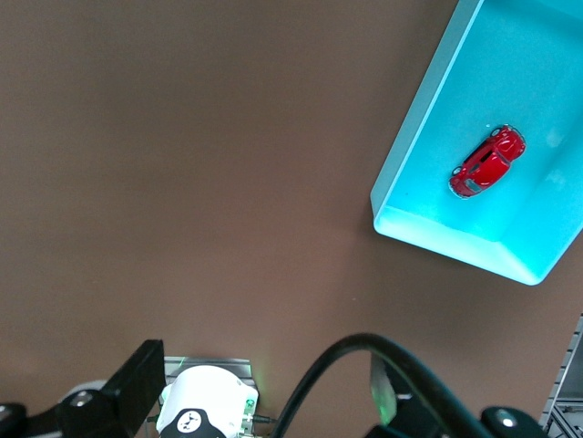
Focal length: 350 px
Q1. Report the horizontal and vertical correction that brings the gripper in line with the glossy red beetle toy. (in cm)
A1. right 28, then up 10

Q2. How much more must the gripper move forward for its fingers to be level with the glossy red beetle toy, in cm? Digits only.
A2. 32

